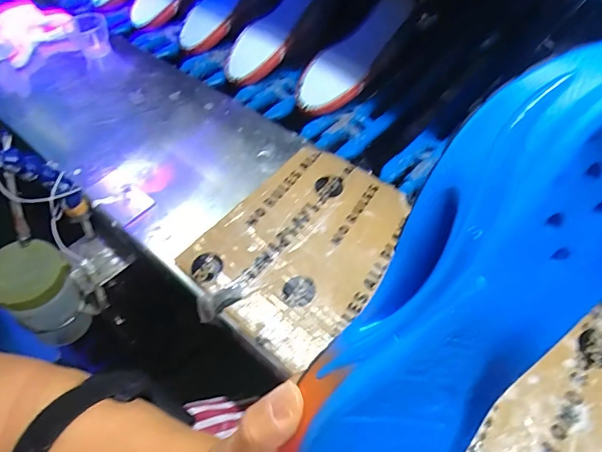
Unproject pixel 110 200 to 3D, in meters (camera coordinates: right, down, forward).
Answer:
(-0.228, -0.031, 0.538)

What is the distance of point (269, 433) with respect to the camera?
18.0 cm

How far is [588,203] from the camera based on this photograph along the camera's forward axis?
16.4cm

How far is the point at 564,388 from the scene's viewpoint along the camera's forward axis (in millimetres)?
362

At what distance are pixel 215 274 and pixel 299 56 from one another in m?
0.455

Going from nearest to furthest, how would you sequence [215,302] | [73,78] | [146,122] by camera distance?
[215,302]
[146,122]
[73,78]

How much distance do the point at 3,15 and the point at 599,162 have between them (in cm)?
95.1

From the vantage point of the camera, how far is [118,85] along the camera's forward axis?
2.283ft

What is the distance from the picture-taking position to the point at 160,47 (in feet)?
2.607

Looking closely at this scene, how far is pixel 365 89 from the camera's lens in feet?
2.169

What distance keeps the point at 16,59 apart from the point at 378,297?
2.593 ft

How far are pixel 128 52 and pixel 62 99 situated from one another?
154mm

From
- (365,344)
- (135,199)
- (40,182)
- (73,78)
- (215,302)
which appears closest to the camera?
(365,344)

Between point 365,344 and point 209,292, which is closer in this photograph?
point 365,344

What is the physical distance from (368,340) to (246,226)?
33.1 cm

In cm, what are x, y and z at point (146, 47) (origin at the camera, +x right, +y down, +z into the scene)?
(-27.8, -32.2, 79.0)

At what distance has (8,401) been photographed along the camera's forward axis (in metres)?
0.282

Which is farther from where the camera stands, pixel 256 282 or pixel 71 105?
pixel 71 105

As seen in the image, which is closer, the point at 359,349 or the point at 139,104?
the point at 359,349

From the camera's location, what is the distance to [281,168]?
53.9 centimetres

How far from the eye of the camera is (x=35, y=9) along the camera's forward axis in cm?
78.7

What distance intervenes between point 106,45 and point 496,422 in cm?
77.4

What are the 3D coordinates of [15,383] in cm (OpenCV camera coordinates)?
(-18.0, 9.8, 29.0)
